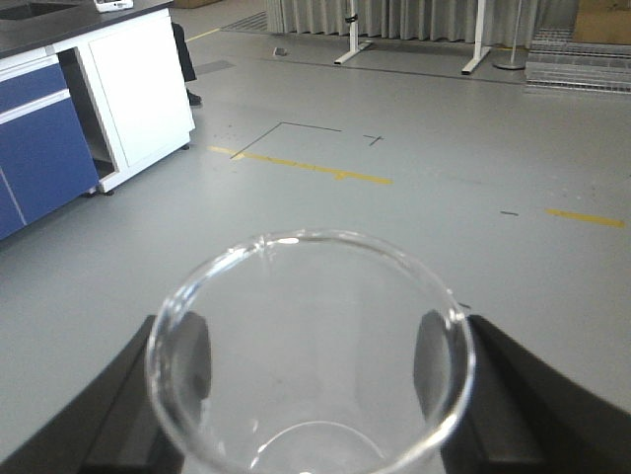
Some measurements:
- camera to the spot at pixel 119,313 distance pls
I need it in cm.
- 168.9 centimetres.
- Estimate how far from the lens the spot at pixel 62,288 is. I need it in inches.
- 71.7 inches.
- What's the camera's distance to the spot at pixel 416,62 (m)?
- 3.834 metres.
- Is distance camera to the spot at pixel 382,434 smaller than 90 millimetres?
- No.
